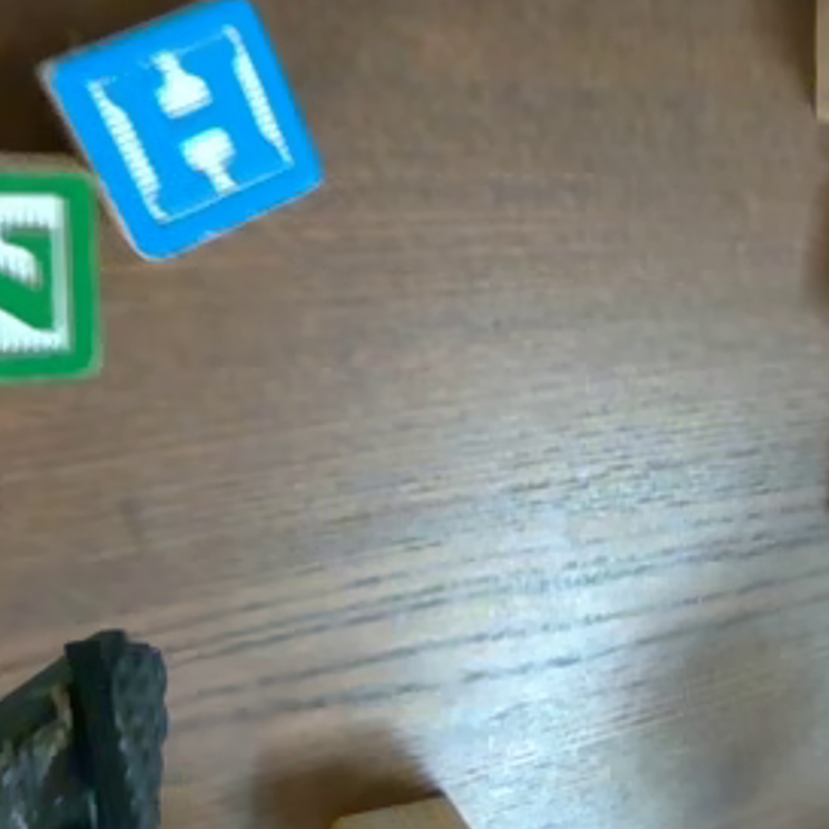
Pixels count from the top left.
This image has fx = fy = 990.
[request] Do you know how wide the blue-topped block at (174, 98) is? I need it in millimeters. Reply in plain English.
[reply] The estimated width of the blue-topped block at (174, 98) is 29 millimeters.
[request] Tell me the distance from the viewpoint to the blue-topped block at (174, 98). I need it in millimeters. Reply in plain English.
[reply] The scene depth at the blue-topped block at (174, 98) is 140 millimeters.
